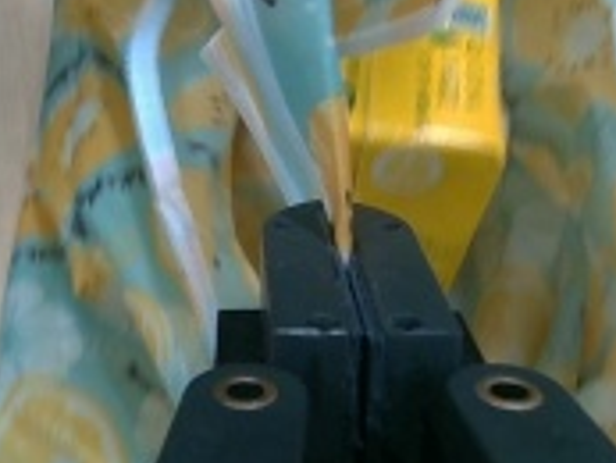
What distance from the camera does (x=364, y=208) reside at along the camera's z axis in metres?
0.115

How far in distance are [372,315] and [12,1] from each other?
11.65 inches

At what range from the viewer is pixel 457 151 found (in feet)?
0.513

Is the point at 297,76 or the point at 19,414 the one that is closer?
the point at 297,76

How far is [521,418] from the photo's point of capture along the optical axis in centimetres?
6.8

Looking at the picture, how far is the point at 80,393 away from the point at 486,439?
15.8 centimetres

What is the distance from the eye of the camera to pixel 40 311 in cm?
21.8

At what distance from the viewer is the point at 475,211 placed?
0.169 m

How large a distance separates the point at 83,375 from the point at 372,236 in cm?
13.0

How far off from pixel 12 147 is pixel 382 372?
23.6 centimetres

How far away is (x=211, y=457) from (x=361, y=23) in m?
0.118

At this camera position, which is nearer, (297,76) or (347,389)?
(347,389)

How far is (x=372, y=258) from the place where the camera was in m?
0.094

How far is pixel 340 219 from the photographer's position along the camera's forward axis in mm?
105

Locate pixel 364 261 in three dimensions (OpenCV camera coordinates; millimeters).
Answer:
(7, 4, 94)

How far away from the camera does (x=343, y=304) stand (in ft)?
0.281

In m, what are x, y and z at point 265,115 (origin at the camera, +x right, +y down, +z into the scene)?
(-0.007, -0.019, 0.129)

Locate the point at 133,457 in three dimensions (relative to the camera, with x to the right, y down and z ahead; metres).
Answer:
(-0.044, 0.057, 0.194)

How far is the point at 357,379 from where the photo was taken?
0.082m

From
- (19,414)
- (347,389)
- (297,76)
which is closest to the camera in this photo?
(347,389)

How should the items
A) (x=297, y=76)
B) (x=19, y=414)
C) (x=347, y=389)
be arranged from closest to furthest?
(x=347, y=389) < (x=297, y=76) < (x=19, y=414)
